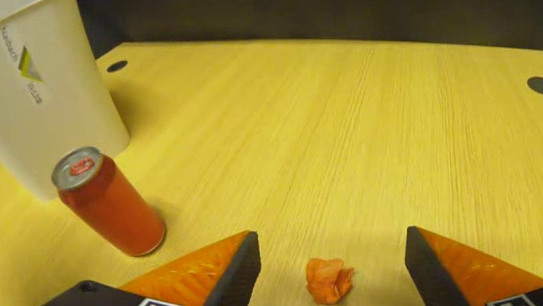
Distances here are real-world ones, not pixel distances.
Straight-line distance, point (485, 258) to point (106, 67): 78 centimeters.
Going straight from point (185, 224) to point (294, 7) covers 44 centimeters.
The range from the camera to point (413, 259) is 14 centimeters.
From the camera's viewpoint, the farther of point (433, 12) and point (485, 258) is point (433, 12).
